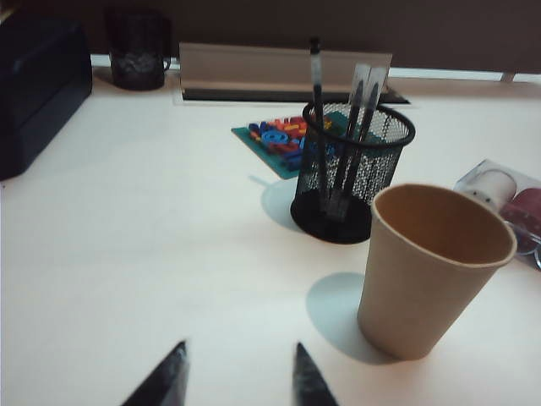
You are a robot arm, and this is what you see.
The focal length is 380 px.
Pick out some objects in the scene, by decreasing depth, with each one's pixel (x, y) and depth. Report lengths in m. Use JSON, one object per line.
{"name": "dark glass mug", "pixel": [139, 40], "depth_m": 0.531}
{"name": "colorful puzzle card", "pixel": [279, 142], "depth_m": 0.453}
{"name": "black box", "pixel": [46, 74], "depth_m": 0.396}
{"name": "clear plastic box", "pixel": [516, 196], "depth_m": 0.359}
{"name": "black pen", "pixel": [361, 73], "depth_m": 0.337}
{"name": "black pen", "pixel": [376, 79], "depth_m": 0.335}
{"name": "black pen", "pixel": [315, 59], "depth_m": 0.307}
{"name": "black mesh pen holder", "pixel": [340, 177], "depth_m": 0.303}
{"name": "brown paper cup", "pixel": [433, 249], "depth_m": 0.260}

